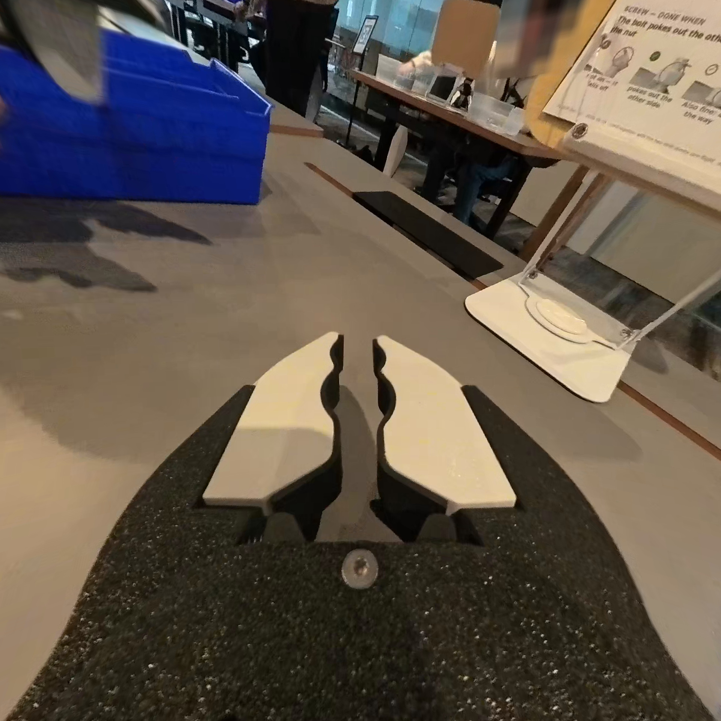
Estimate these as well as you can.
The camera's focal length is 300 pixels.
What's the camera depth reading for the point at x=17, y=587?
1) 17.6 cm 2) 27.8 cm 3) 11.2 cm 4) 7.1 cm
3) 11.2 cm

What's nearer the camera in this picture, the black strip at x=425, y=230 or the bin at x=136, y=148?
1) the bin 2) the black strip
1) the bin

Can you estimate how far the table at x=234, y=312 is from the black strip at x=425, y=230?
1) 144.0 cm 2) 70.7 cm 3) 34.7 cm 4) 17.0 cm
3) 34.7 cm

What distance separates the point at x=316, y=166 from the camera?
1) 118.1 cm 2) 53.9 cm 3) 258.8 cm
2) 53.9 cm

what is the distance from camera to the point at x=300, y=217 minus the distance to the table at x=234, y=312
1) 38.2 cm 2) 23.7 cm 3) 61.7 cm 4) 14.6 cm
4) 14.6 cm

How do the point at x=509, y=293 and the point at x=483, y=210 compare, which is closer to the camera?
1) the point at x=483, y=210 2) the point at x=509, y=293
2) the point at x=509, y=293

